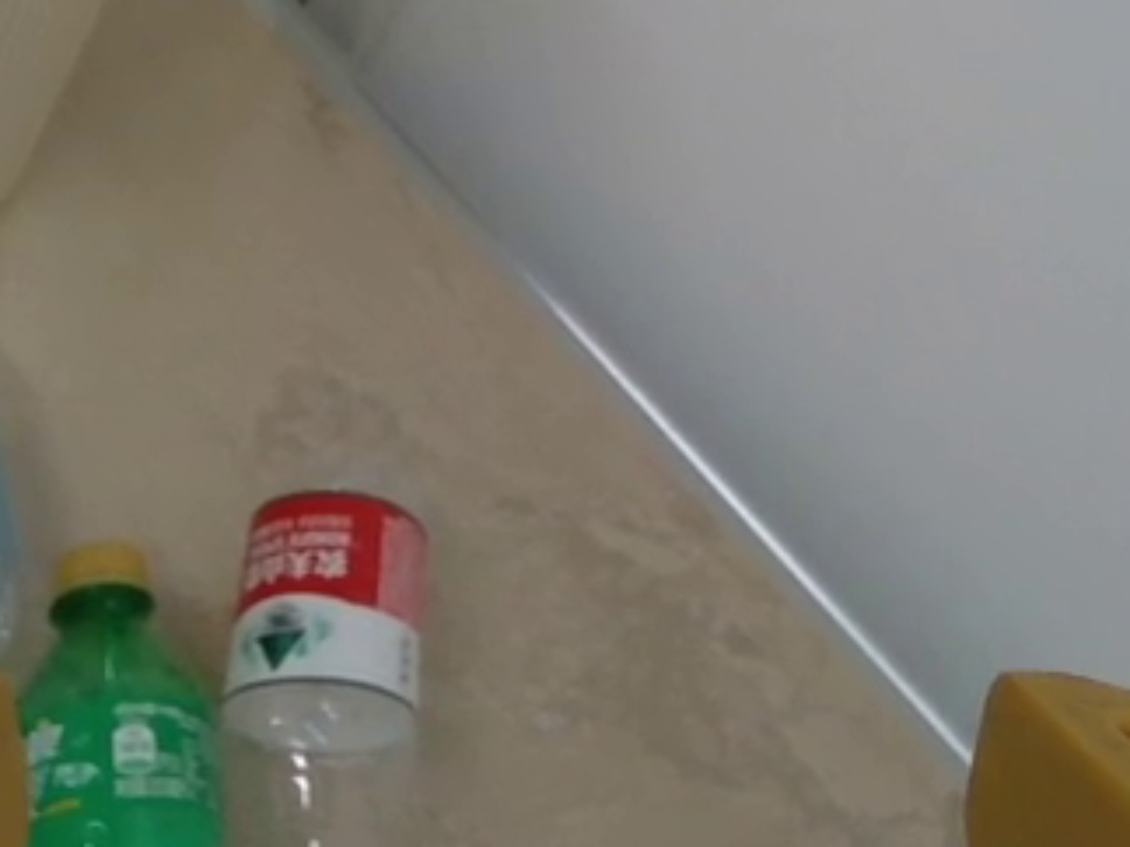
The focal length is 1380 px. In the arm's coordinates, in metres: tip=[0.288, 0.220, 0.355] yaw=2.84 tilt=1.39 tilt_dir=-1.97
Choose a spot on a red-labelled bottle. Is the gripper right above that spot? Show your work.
Red-labelled bottle: pixel (327, 687)
Going straight down, the gripper lands: below the picture
Gap right in the picture ~ 0.084 m
Gap up in the picture ~ 0.190 m
Picture right, in the arm's axes = (cos(yaw), sin(yaw)) = (cos(2.84), sin(2.84)) = (-0.955, 0.297)
Picture up, in the arm's axes = (-sin(yaw), cos(yaw)) = (-0.297, -0.955)
Move = gap right * picture right + gap up * picture up = 0.084 * (-0.955, 0.297) + 0.190 * (-0.297, -0.955) = (-0.137, -0.157) m
Target = tip + move = (0.288, 0.220) + (-0.137, -0.157) = (0.151, 0.063) m
Distance to move = sqrt((-0.137)**2 + (-0.157)**2) = 0.208 m
Lined up (within 0.02 m)? 0.208 >= 0.02, so no
